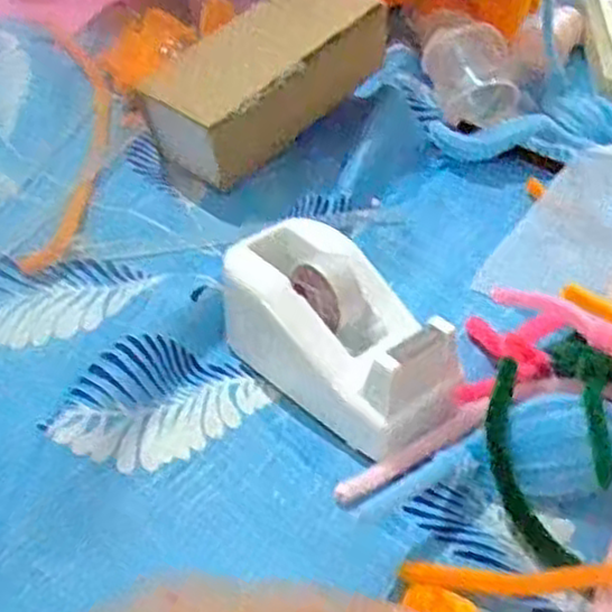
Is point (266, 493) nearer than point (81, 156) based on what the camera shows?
Yes

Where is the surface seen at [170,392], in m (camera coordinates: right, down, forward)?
(-0.054, 0.035, 0.321)

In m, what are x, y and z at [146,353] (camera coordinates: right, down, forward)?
(-0.064, 0.019, 0.326)

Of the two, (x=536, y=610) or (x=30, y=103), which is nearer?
(x=536, y=610)

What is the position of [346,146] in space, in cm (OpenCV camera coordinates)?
(2.3, -8.9, 45.3)

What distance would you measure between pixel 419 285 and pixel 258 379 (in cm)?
9.3

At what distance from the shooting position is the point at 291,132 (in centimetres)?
44.3

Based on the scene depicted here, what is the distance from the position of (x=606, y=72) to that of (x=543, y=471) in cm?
31.1

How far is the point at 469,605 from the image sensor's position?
0.798 feet

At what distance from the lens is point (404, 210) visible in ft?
1.400

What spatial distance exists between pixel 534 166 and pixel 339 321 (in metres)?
0.192

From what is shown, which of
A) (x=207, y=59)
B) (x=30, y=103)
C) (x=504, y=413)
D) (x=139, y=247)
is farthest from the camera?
(x=30, y=103)

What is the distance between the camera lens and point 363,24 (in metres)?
0.445

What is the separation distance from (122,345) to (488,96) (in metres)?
0.288

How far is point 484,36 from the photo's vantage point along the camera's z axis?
1.592 feet

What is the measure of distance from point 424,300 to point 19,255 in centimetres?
19.1

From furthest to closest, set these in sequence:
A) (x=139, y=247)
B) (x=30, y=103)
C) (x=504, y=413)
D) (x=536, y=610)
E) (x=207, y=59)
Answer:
(x=30, y=103) > (x=207, y=59) > (x=139, y=247) > (x=504, y=413) > (x=536, y=610)

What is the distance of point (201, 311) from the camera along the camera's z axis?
0.349 metres

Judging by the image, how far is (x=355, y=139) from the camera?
0.458 m

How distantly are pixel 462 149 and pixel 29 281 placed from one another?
0.795 feet

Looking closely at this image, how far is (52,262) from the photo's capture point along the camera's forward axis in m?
0.381

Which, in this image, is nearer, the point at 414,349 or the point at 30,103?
the point at 414,349

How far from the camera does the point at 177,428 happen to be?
31.0 centimetres
